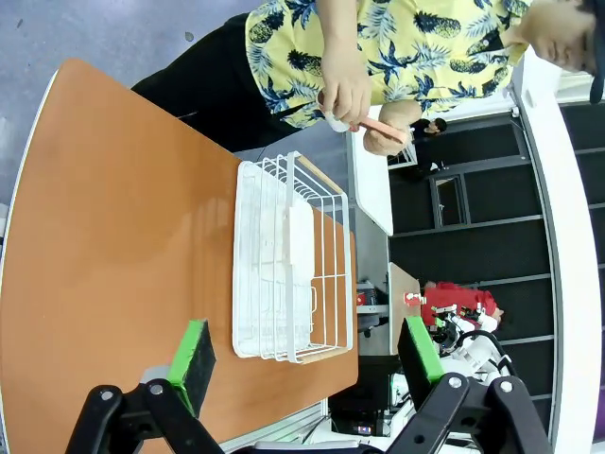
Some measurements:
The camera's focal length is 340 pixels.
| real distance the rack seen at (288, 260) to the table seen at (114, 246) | 30.4 cm. |
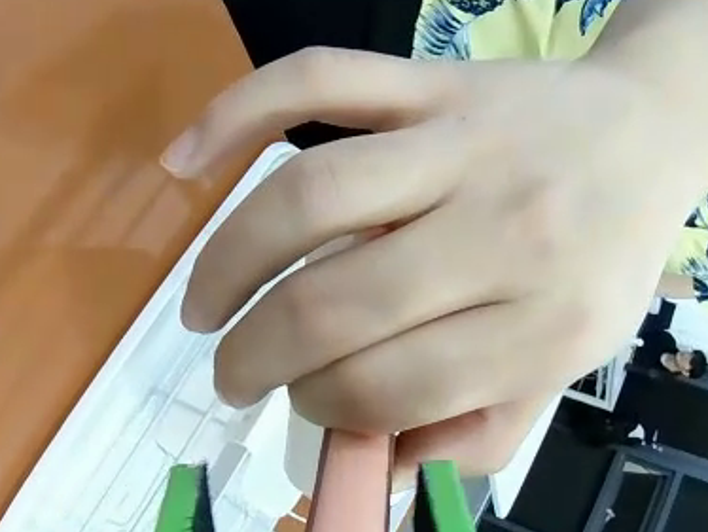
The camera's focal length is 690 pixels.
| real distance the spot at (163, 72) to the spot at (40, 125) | 10.2 cm. |
